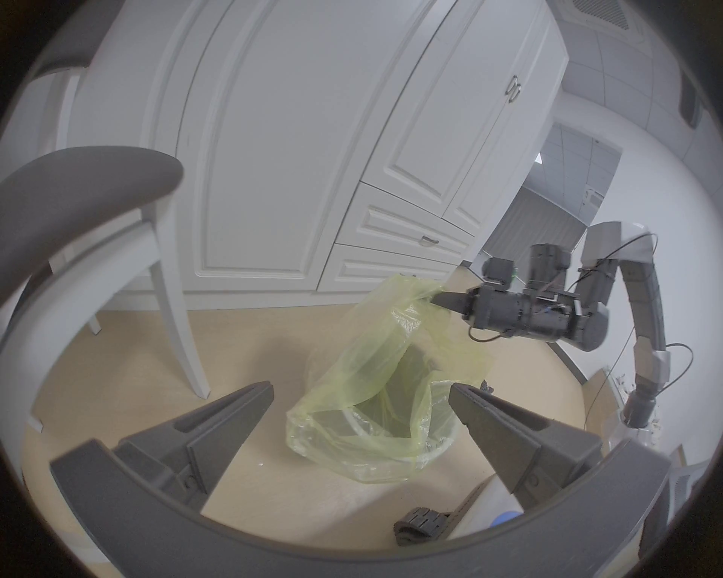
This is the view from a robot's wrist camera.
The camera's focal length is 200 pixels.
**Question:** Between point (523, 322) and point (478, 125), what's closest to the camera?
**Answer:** Point (523, 322) is closer.

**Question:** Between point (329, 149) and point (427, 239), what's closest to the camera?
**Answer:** Point (329, 149) is closer.

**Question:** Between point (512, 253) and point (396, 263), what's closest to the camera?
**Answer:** Point (396, 263) is closer.

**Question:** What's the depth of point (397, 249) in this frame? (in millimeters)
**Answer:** 694 mm from the camera.

